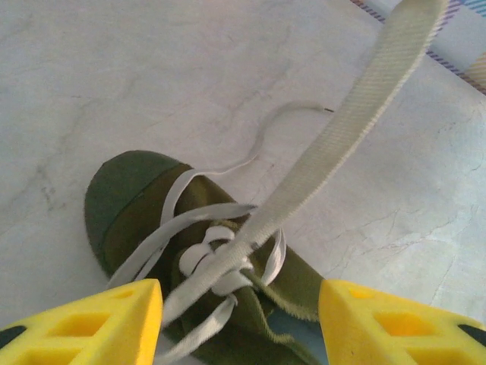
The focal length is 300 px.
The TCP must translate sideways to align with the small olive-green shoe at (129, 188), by 75 millimeters left.
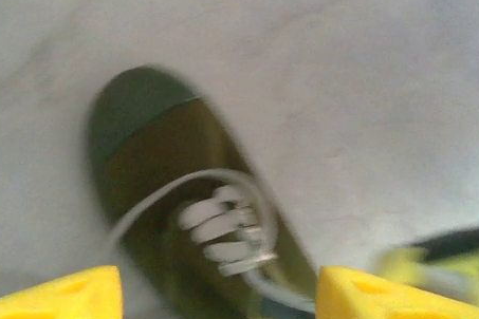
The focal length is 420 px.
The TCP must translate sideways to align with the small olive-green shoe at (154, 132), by 37 millimeters left.
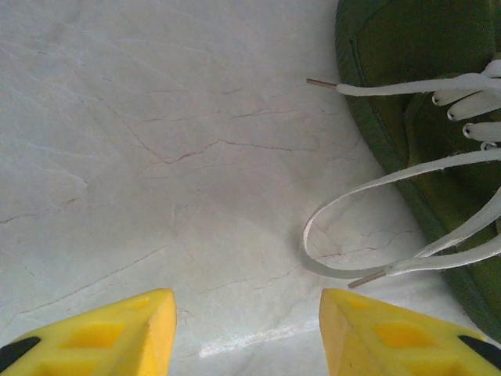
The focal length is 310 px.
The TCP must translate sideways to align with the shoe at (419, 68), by 94 millimeters right.
